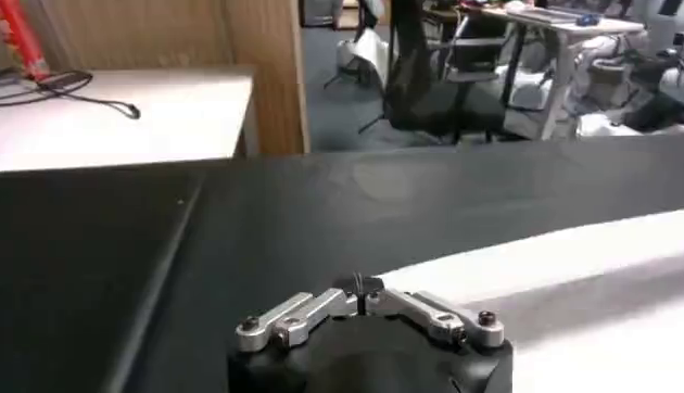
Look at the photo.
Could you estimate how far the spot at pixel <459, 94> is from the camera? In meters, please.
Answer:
Roughly 1.49 m
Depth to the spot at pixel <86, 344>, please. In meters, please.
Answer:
Roughly 0.30 m
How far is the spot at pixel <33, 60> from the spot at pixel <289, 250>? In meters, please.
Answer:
Roughly 1.03 m
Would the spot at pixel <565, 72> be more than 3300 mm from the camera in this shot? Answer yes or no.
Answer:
No
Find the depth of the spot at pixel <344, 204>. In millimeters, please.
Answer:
Roughly 463 mm
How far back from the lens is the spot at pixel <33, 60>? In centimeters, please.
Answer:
Roughly 94 cm
